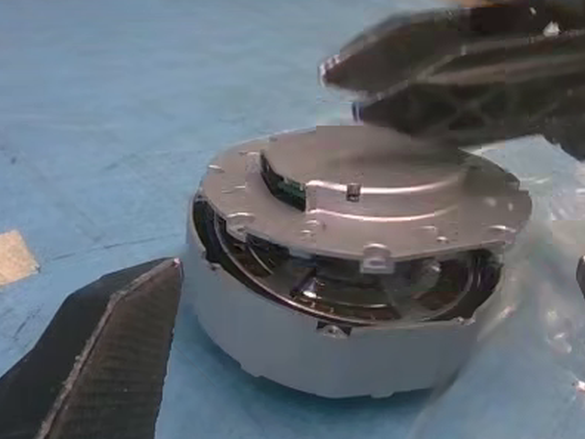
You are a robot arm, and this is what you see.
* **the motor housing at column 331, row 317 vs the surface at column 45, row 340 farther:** motor housing at column 331, row 317
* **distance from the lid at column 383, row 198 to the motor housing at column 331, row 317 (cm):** 3.2
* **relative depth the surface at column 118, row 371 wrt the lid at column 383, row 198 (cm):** -6.5
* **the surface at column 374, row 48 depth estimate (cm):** 17.5
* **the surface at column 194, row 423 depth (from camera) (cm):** 14.3
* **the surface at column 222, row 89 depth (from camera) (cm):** 32.2
